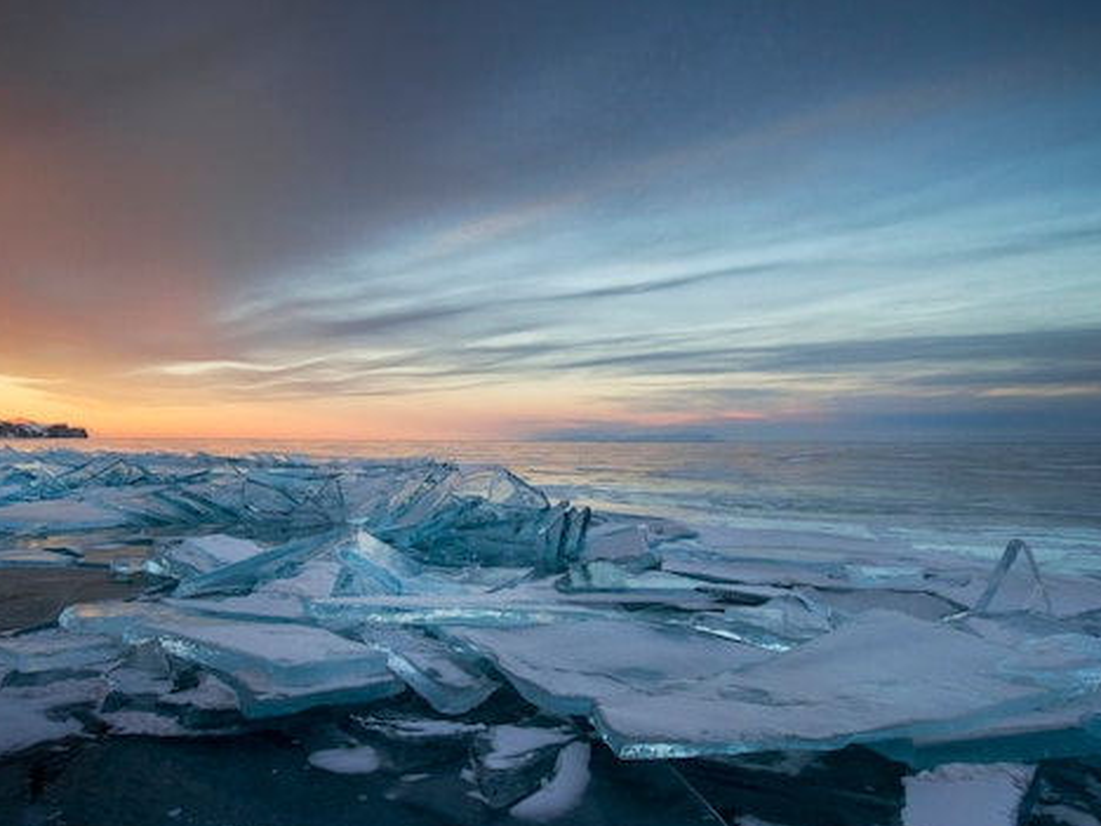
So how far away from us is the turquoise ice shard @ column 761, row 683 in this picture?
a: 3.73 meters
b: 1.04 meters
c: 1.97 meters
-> c
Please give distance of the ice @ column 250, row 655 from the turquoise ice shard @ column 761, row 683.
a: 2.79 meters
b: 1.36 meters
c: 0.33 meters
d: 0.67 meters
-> b
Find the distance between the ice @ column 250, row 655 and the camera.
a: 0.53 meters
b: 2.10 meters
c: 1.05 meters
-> b
